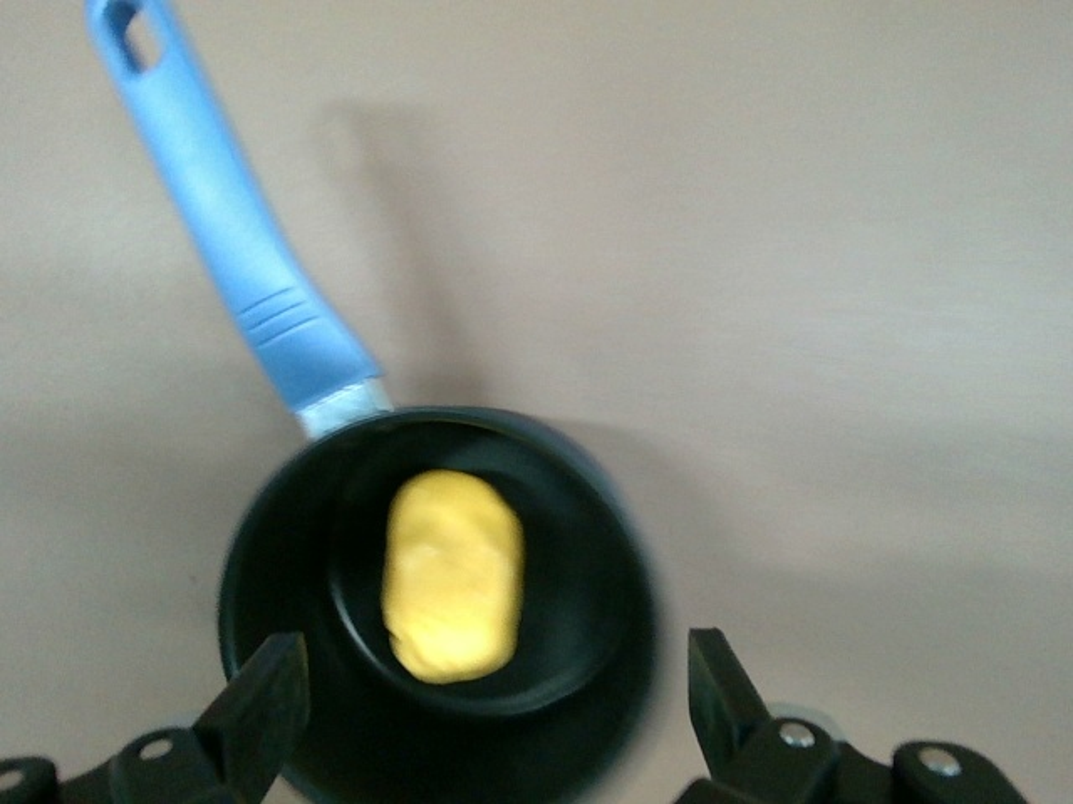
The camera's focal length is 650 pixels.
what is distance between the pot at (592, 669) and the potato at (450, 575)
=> 8.5 cm
